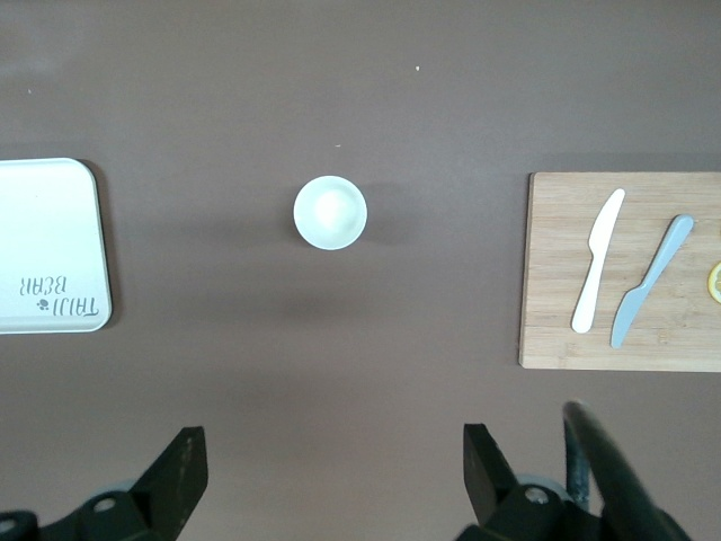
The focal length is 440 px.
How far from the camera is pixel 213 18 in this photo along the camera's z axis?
0.50m

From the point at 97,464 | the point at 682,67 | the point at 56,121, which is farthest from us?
the point at 97,464

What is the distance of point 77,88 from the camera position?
524 millimetres

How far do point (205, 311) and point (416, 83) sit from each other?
0.38 m

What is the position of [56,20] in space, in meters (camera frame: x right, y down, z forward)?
(-0.363, -0.298, 0.513)

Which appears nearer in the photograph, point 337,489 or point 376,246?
point 376,246

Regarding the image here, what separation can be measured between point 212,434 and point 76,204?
13.64 inches

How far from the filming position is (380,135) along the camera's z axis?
0.52m

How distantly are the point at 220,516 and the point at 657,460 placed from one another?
1.957ft

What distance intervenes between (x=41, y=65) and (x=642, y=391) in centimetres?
84.6

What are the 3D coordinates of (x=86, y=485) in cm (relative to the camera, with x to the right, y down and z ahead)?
(-39.3, 30.2, 61.3)

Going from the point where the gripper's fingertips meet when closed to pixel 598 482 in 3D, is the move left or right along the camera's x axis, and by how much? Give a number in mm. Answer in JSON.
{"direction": "right", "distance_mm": 65}

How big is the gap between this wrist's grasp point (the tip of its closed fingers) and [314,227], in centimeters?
33.5

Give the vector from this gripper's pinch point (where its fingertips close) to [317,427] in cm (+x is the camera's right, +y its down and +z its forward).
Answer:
(-5.1, 14.8, 41.7)

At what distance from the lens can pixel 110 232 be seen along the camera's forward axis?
55.1 centimetres

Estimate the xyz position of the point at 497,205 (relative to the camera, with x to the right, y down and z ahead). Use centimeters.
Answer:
(16.1, -8.0, 52.3)

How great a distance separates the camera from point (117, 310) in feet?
1.86

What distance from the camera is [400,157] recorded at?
0.52m

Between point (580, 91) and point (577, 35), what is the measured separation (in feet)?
0.20

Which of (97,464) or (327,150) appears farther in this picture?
(97,464)

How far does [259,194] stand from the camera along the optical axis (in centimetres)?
53.5

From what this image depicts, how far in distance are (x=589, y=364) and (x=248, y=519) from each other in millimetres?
505

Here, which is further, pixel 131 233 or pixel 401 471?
pixel 401 471

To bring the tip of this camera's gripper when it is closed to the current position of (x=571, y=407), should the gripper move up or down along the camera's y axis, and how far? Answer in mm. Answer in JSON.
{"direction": "up", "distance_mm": 21}

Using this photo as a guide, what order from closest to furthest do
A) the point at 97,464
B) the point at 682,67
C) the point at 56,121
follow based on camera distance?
the point at 682,67 → the point at 56,121 → the point at 97,464

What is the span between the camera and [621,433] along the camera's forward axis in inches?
22.06

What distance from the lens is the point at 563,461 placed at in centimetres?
56.8
